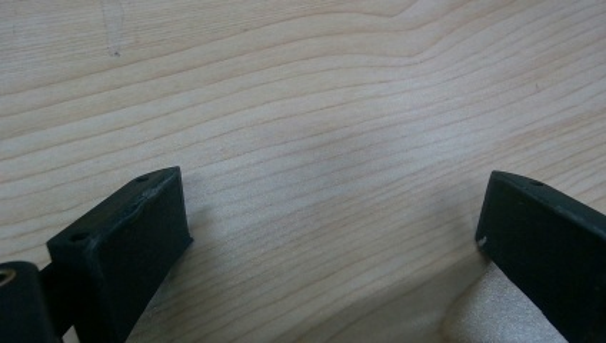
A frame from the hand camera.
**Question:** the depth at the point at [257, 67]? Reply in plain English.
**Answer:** The depth of the point at [257, 67] is 4.8 inches.

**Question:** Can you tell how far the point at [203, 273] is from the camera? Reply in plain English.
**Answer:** The z-distance from the camera to the point at [203, 273] is 3.5 inches.

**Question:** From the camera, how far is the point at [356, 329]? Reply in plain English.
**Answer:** Relative to the camera, the point at [356, 329] sits at a depth of 3.3 inches.

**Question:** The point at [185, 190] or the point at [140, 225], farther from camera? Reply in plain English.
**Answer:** Of the point at [185, 190] and the point at [140, 225], the one with the larger depth is the point at [185, 190].

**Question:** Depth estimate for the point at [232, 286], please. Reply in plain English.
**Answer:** The distance between the camera and the point at [232, 286] comes out to 3.5 inches.

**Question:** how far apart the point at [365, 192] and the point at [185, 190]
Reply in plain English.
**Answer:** The Euclidean distance from the point at [365, 192] to the point at [185, 190] measures 2.3 inches.

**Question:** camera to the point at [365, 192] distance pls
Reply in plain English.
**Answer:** Along the camera's viewing axis, the point at [365, 192] is 4.0 inches out.

